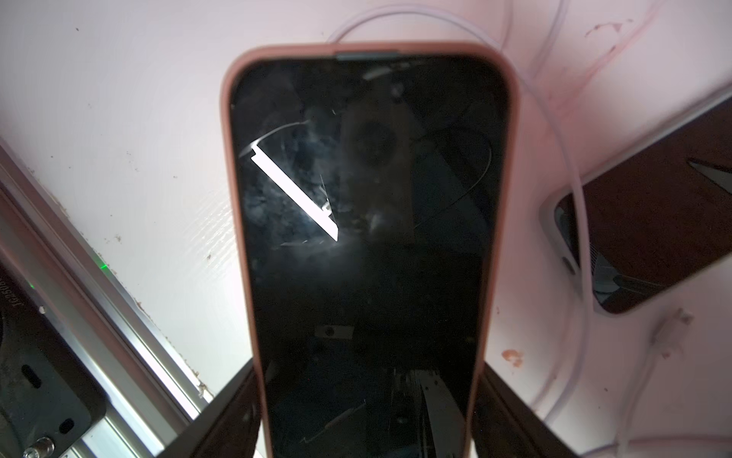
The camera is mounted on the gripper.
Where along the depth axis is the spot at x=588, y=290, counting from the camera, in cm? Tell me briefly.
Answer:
The spot at x=588, y=290 is at a depth of 14.4 cm.
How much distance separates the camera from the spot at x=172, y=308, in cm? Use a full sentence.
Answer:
The z-distance from the camera to the spot at x=172, y=308 is 16.3 cm.
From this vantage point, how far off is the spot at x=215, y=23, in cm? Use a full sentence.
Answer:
The spot at x=215, y=23 lies at roughly 15.5 cm from the camera.
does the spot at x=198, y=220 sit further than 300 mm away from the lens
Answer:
No.
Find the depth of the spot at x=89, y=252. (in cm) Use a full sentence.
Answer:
The spot at x=89, y=252 has a depth from the camera of 16.5 cm.
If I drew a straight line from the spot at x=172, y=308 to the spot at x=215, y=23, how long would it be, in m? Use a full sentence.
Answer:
The direct distance between the spot at x=172, y=308 and the spot at x=215, y=23 works out to 0.166 m.
